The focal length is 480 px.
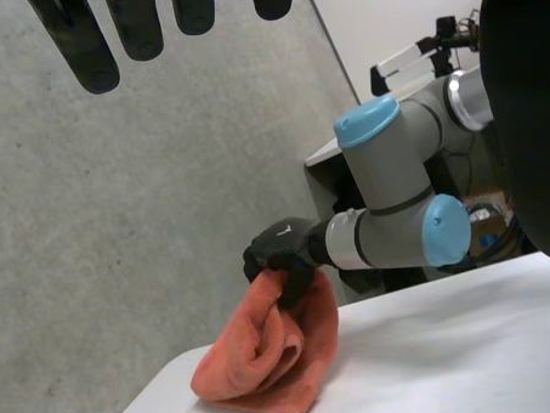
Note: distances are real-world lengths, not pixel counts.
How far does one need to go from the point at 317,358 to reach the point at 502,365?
0.702 feet

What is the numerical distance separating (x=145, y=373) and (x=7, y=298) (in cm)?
27.5

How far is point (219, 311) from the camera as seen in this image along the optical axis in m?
1.080

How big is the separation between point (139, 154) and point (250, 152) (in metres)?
0.480

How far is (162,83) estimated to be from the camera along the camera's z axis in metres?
1.188

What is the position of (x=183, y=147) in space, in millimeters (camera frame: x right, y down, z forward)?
(-224, -145, 1177)

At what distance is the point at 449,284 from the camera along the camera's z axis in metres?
0.651

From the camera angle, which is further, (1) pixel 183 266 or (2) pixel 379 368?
(1) pixel 183 266

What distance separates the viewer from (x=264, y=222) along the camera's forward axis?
137.9 cm

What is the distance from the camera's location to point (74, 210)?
2.772 ft

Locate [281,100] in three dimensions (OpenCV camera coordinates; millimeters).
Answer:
(23, -399, 1781)

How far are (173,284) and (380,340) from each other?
51.6cm

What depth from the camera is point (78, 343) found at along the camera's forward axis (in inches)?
30.09

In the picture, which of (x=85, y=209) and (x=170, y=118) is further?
(x=170, y=118)

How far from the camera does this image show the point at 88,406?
0.742 meters

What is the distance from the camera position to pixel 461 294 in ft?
1.998

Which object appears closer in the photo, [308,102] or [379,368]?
[379,368]
